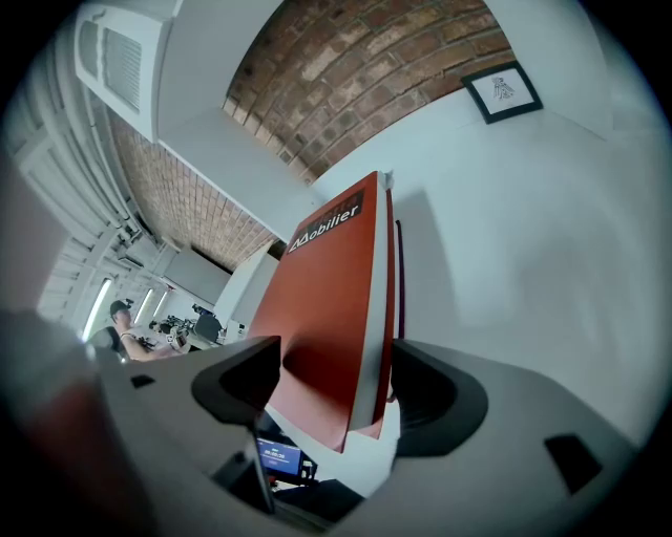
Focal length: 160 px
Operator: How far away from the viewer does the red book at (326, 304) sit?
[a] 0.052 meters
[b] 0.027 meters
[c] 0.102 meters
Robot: [c] 0.102 meters
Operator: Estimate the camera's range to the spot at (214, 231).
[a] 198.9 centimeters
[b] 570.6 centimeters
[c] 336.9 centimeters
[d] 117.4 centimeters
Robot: [d] 117.4 centimeters
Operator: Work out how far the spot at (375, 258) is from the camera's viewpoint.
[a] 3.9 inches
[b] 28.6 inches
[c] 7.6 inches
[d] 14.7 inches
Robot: [a] 3.9 inches
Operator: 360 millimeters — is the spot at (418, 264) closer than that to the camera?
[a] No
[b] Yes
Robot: [b] Yes
